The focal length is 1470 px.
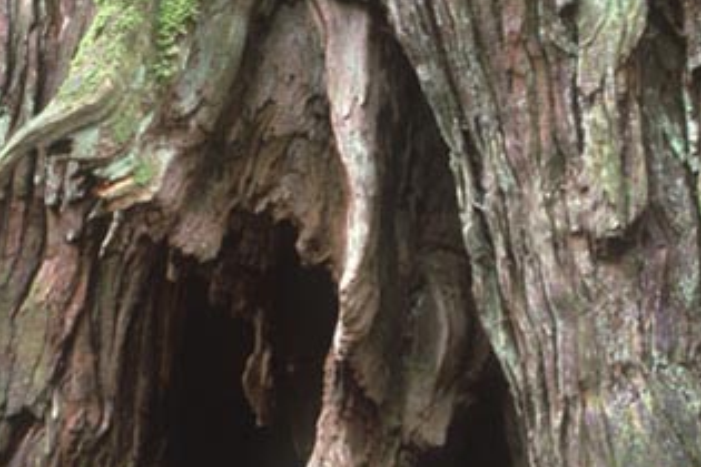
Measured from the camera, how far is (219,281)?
513 cm

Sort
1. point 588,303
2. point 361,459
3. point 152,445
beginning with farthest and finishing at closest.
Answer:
point 152,445
point 361,459
point 588,303

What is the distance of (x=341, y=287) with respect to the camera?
14.8 ft

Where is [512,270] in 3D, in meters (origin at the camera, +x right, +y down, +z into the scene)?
(0.42, 0.10, 3.81)

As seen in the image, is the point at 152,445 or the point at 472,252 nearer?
the point at 472,252

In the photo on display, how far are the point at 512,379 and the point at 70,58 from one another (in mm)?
2366

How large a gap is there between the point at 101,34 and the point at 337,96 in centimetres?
79

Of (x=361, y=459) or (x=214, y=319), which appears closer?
(x=361, y=459)

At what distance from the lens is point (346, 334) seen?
4477 millimetres

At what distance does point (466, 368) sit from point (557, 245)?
1219 millimetres

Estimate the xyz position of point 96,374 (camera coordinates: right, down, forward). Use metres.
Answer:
(-0.89, 0.50, 5.21)

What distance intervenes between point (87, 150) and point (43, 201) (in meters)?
0.71

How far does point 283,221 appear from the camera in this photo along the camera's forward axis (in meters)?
5.00

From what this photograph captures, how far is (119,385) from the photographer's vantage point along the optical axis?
17.2 ft

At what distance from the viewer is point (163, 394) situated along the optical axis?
5430 millimetres

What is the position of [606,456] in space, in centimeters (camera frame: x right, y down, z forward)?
(60, 52, 337)

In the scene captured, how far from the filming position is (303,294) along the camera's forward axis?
543cm

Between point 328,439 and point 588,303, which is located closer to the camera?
point 588,303

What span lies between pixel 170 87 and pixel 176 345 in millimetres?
1078

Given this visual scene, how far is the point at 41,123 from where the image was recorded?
4.59 meters

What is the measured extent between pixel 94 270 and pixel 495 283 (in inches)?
71.2

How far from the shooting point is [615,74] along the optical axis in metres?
3.66

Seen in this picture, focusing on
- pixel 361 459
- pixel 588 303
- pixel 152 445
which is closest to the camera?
pixel 588 303
